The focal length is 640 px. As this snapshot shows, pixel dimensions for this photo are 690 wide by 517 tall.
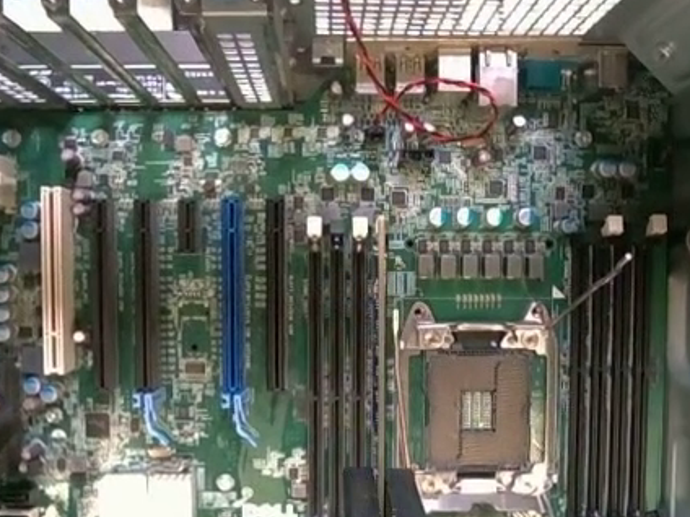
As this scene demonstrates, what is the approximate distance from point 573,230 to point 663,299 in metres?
0.058

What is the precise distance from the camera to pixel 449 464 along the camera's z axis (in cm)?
30.1

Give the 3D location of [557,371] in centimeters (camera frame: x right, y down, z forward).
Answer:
(10.2, 5.5, 30.7)

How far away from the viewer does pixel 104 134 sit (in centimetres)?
30.0

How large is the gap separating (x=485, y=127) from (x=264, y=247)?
11.9 cm

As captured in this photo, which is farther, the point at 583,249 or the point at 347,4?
the point at 583,249

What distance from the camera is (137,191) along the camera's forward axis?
0.301 meters

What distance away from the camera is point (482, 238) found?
30.7 cm

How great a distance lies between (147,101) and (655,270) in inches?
9.87

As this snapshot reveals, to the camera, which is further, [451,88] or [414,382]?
[414,382]

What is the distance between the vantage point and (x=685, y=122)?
0.986 ft

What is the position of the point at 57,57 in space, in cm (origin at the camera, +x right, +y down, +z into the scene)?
(-10.4, -7.3, 23.4)

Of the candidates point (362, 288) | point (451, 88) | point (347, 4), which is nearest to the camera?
point (347, 4)

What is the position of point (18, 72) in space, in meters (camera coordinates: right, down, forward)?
(-0.126, -0.072, 0.248)

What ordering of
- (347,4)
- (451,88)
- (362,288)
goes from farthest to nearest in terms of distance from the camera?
(362,288)
(451,88)
(347,4)

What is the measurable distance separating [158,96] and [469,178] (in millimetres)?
146

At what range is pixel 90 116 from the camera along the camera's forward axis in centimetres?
30.1

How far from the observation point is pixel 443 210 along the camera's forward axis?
0.299 meters

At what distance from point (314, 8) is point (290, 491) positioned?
21.2 centimetres

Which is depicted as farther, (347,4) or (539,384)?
(539,384)

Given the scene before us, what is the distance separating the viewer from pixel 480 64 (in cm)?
27.9

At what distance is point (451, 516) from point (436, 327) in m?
0.092

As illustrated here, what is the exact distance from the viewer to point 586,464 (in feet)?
1.004
